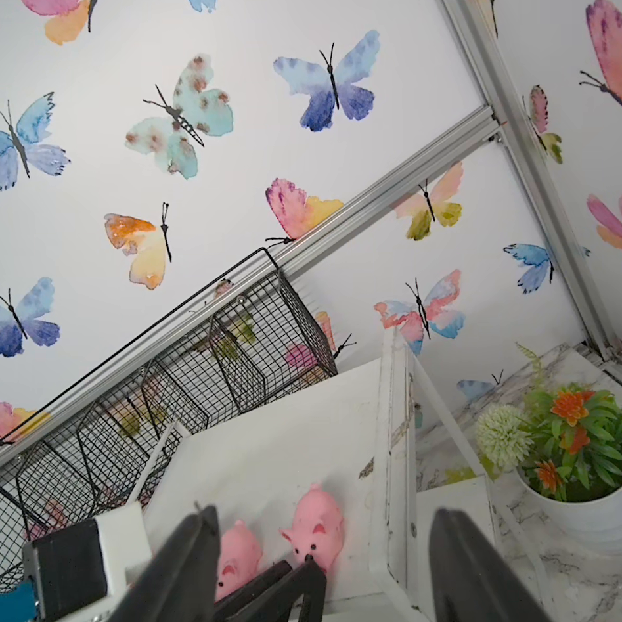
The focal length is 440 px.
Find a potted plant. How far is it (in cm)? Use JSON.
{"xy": [569, 441], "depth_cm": 43.8}
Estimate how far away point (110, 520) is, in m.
0.20
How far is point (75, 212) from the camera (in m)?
0.61
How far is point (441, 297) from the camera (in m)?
0.69
